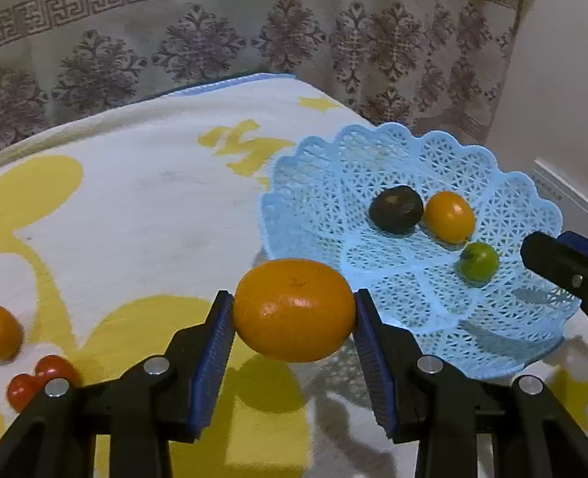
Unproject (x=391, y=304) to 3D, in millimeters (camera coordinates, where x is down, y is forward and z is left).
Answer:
(43, 215, -63)

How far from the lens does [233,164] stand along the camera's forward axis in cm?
30.5

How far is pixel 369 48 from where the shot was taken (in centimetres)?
53.9

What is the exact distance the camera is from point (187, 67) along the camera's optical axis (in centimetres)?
47.3

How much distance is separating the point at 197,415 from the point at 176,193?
0.802 feet

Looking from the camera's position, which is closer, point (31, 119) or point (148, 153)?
point (148, 153)

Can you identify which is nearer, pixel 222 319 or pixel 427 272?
pixel 222 319

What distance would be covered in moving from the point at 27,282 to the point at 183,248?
0.460 feet

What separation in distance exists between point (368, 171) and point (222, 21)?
0.355 metres

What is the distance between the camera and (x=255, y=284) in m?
0.113

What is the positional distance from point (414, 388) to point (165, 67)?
53.1 centimetres

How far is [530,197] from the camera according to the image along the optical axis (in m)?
0.225

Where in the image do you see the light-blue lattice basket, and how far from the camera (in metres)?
(314, 200), 0.249 metres

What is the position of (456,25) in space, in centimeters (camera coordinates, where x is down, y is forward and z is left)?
(-53.1, 68.1, -41.6)

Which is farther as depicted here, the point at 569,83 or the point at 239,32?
the point at 569,83

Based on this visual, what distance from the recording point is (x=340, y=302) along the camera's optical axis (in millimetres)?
111

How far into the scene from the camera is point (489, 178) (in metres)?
0.254

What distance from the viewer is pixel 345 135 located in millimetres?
265

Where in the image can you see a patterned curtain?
(196, 8)
